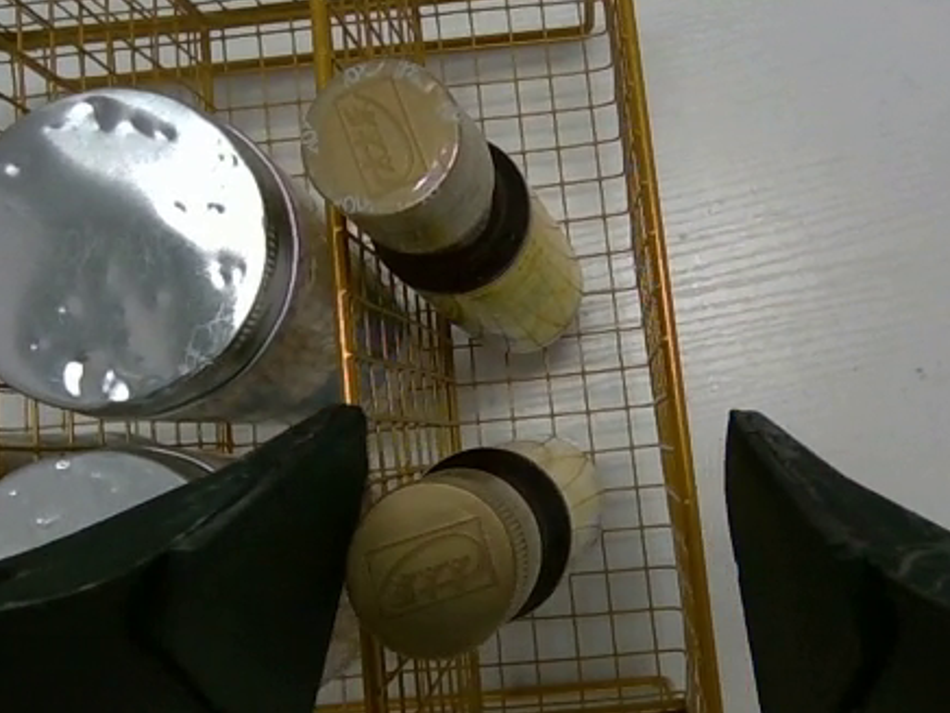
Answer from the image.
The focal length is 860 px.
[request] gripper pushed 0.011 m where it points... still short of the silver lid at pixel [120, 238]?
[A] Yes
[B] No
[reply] [A]
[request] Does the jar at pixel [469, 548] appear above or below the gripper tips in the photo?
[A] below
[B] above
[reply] [A]
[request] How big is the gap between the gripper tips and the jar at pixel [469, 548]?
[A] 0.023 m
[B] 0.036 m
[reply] [B]
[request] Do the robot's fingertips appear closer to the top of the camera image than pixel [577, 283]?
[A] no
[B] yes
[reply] [A]
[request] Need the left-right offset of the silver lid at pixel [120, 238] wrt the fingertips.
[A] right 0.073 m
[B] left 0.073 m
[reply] [B]
